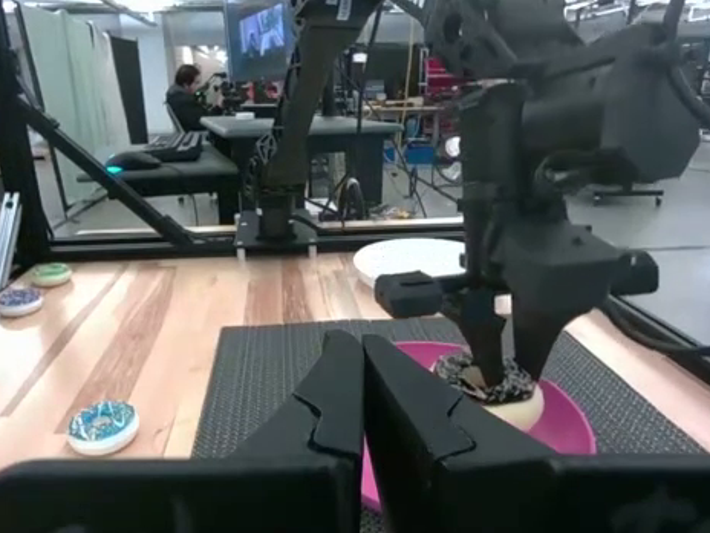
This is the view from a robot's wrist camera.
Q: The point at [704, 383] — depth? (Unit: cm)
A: 44.0 centimetres.
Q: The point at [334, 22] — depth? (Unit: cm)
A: 51.2 centimetres.
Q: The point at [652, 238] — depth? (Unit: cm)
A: 332.4 centimetres.
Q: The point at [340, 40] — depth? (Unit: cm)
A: 54.0 centimetres.
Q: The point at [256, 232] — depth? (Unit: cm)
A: 76.9 centimetres.
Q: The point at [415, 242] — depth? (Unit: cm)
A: 73.7 centimetres.
